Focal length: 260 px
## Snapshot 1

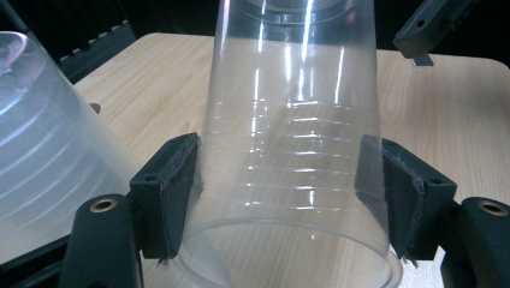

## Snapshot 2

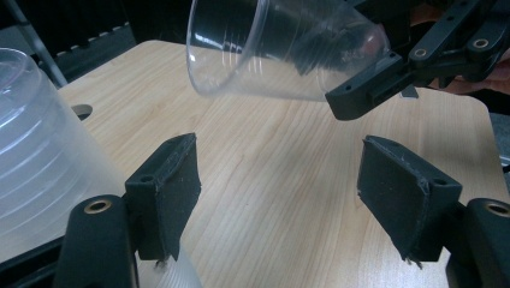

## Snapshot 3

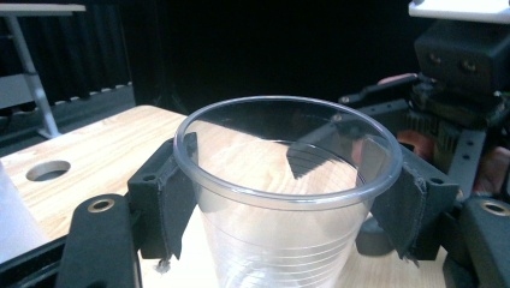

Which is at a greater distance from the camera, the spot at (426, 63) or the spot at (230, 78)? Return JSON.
{"answer": "spot at (230, 78)"}

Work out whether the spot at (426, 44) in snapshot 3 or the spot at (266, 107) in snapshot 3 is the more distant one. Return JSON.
{"answer": "spot at (426, 44) in snapshot 3"}

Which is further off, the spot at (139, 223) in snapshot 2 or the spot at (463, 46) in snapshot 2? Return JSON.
{"answer": "spot at (463, 46) in snapshot 2"}

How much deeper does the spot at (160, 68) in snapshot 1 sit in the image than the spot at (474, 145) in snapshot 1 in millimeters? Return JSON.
{"answer_mm": 185}

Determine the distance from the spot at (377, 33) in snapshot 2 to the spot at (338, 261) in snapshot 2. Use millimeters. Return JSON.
{"answer_mm": 168}

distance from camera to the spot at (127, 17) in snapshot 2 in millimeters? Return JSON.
{"answer_mm": 1317}

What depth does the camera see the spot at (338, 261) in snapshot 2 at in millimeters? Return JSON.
{"answer_mm": 208}

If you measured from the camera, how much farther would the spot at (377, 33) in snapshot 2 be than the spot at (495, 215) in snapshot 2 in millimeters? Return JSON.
{"answer_mm": 74}

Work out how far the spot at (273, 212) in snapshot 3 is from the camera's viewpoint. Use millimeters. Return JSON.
{"answer_mm": 64}

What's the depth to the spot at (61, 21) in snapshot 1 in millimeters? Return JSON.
{"answer_mm": 1801}

